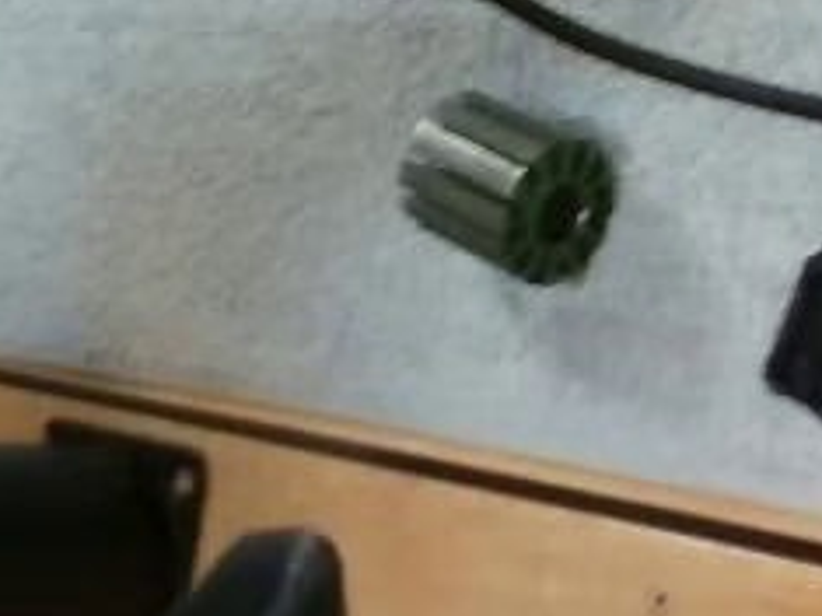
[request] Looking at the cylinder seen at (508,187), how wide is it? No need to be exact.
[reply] Around 4 cm.
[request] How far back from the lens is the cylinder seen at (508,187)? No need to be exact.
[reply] Around 52 cm.
